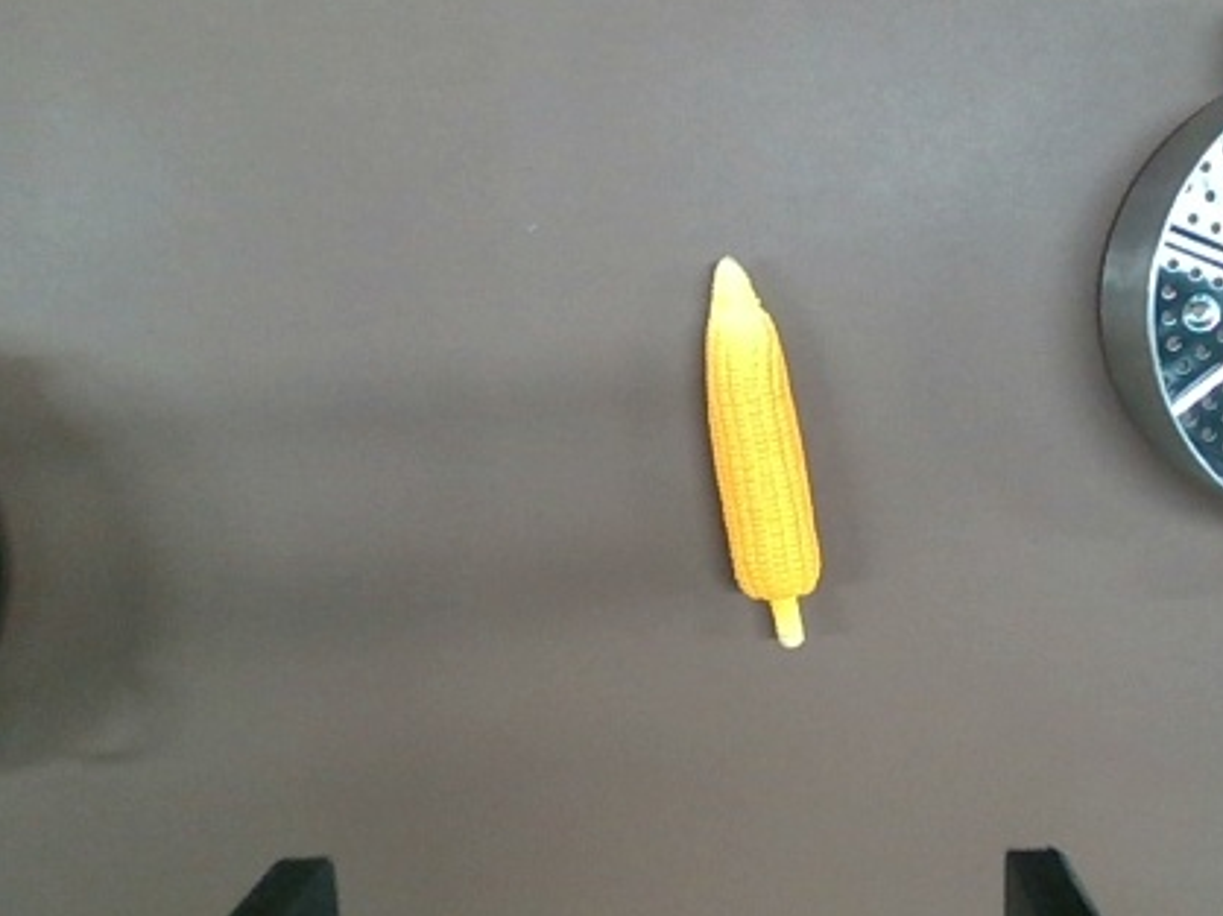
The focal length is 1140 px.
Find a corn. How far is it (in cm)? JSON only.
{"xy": [759, 455], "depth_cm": 58.0}
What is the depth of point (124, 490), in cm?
63.0
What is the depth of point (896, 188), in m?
0.60
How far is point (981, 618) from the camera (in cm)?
64.1
